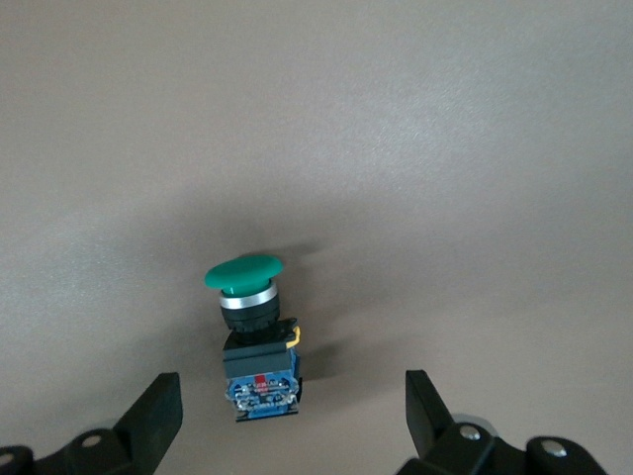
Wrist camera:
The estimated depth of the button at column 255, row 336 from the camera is 197 millimeters.
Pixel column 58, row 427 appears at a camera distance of 228 millimeters.
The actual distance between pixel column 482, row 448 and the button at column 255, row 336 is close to 125 millimeters.
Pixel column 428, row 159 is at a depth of 202 millimeters.
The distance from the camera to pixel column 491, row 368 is 218 millimeters.
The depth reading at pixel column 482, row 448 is 97 millimeters.
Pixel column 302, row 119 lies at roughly 201 millimeters from the camera.
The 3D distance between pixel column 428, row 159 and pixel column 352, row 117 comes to 46 millimeters.
